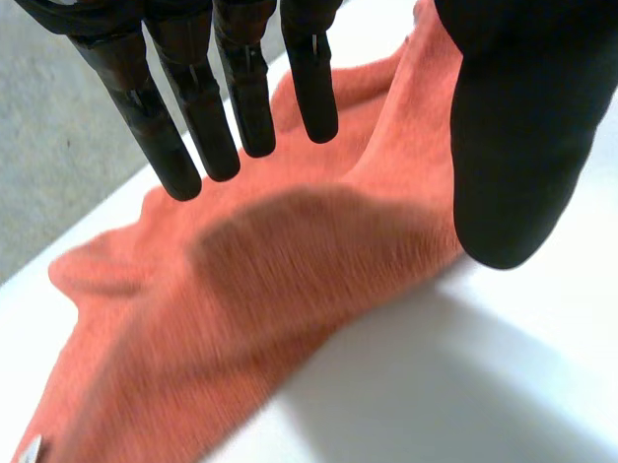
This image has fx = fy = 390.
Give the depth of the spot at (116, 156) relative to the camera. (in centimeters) Roughly 64.8 centimeters.
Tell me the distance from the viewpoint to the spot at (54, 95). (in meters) Approximately 0.583 meters.
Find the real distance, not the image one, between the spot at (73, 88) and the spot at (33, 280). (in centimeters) About 29.6 centimeters.
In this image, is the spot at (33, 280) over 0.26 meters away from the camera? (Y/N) Y
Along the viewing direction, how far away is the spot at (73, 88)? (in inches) About 23.3 inches.
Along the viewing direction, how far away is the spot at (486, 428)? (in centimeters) 17.6 centimeters, roughly.
